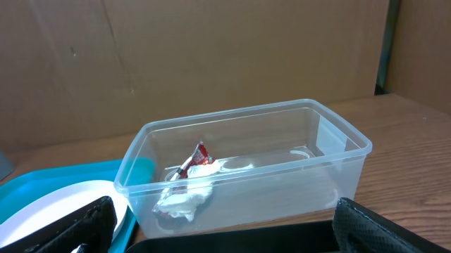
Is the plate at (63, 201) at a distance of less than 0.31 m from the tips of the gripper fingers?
No.
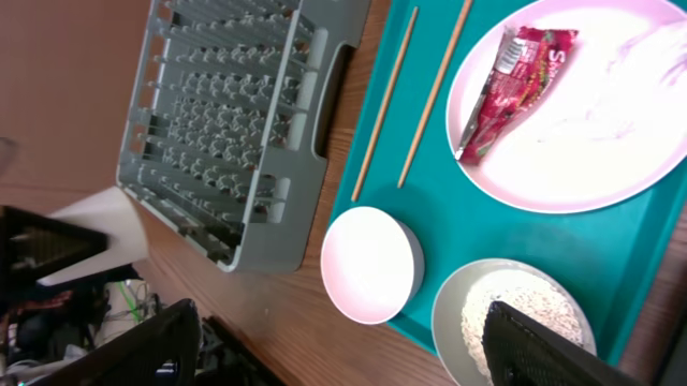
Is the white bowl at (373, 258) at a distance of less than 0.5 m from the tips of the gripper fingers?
Yes.
